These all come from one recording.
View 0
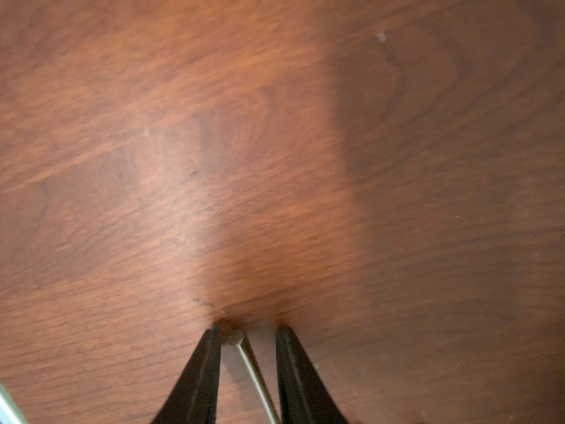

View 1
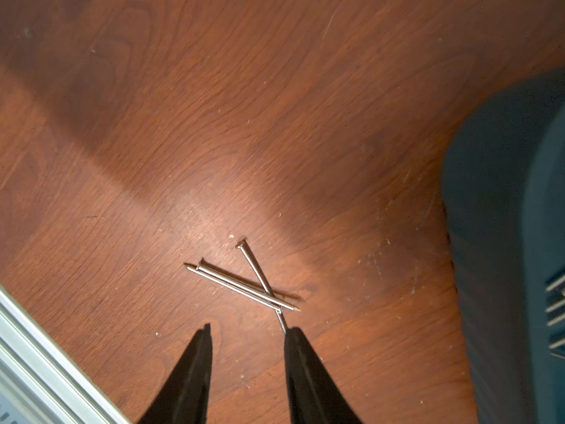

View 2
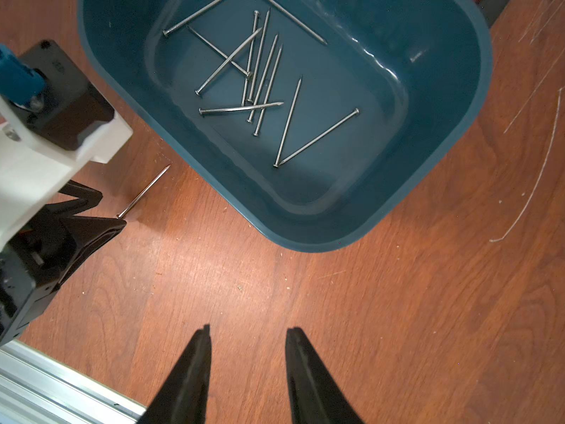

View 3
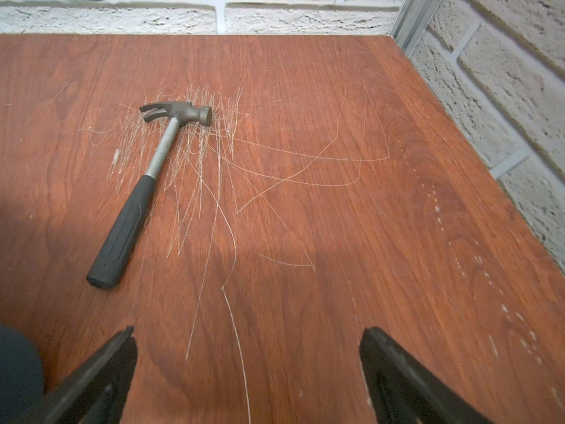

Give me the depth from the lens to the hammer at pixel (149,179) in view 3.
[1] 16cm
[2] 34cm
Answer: [1] 16cm
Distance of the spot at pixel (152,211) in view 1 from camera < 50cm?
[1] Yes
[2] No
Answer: [1] Yes
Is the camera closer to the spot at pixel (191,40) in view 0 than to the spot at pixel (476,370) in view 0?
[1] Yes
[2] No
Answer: [1] Yes
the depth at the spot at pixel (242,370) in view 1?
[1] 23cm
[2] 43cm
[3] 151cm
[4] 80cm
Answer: [1] 23cm
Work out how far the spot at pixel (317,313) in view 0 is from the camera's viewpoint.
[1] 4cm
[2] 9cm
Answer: [2] 9cm
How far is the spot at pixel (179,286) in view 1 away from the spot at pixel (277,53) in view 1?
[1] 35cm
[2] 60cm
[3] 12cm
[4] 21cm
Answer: [4] 21cm
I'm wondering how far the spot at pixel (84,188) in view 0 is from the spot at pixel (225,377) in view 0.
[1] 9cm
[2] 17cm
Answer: [1] 9cm
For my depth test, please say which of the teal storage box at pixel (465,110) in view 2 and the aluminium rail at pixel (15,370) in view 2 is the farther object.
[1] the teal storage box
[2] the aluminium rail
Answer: [2] the aluminium rail
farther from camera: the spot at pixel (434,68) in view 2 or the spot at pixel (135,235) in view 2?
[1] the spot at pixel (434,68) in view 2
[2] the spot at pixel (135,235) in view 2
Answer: [2] the spot at pixel (135,235) in view 2
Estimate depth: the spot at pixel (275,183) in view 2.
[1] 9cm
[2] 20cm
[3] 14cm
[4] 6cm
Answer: [2] 20cm
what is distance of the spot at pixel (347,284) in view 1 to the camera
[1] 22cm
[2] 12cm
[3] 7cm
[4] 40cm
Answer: [1] 22cm
